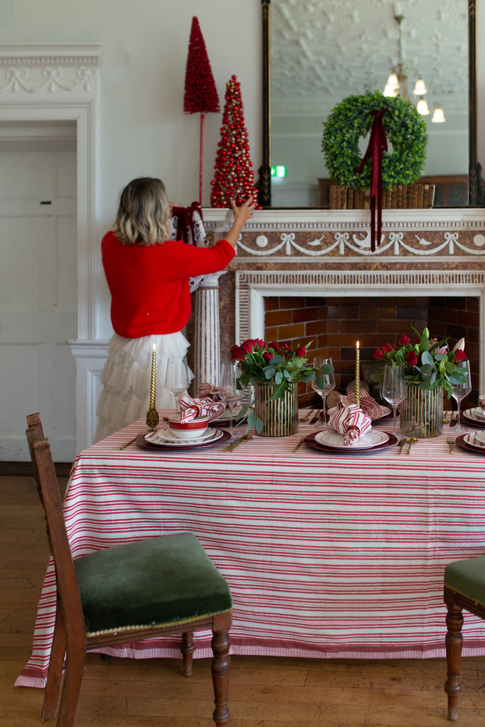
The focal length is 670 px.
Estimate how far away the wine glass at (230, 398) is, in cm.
209.2
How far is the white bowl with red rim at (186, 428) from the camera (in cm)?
201.0
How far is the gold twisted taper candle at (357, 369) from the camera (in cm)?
202.3
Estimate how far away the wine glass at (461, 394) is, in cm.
206.1
